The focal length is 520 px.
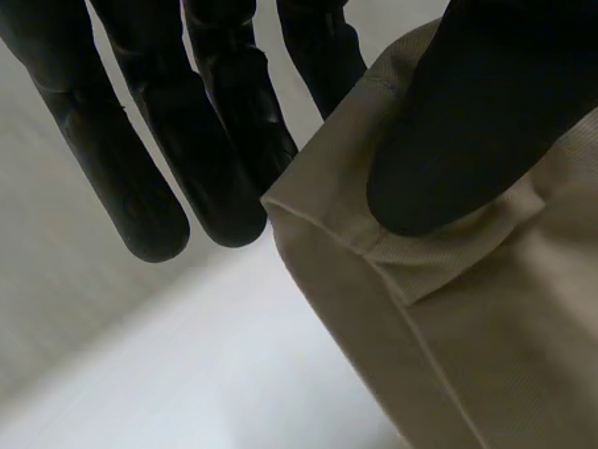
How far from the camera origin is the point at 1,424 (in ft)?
1.917

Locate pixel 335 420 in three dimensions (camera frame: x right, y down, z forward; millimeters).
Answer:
(24, 129, 334)

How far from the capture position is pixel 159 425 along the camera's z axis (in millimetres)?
437

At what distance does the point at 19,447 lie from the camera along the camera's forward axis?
0.540m

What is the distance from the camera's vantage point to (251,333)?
486 mm

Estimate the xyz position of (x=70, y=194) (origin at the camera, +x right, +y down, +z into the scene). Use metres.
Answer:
(-0.249, -0.032, 0.562)

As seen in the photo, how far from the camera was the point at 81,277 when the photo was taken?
1.910 ft

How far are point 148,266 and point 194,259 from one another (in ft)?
0.178

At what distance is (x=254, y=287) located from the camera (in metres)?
0.563

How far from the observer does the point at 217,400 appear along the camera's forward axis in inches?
16.63

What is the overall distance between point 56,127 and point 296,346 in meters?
0.345

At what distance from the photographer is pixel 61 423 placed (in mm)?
533

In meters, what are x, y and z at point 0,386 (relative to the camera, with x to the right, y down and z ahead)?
(-0.341, 0.185, 0.576)

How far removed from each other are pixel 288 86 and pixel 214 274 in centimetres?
24.1

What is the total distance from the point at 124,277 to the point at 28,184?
0.144 m

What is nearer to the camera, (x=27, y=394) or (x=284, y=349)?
(x=284, y=349)

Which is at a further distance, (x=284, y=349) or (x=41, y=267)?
(x=41, y=267)

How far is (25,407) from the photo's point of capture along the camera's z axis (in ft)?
1.935

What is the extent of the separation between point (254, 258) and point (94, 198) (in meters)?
0.194

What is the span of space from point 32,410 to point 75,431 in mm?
125

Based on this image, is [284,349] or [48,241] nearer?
[284,349]
